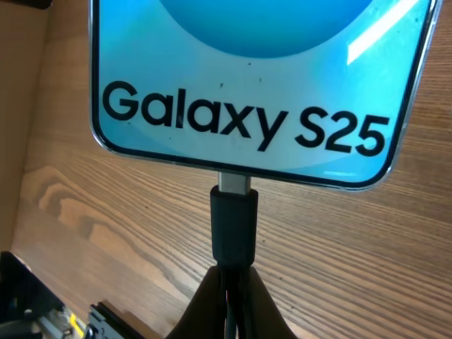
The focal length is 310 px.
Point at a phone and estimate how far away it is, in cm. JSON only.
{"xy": [251, 88], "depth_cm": 6.3}
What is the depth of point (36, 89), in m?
0.713
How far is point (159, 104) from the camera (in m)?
0.067
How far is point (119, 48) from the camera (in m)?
0.065
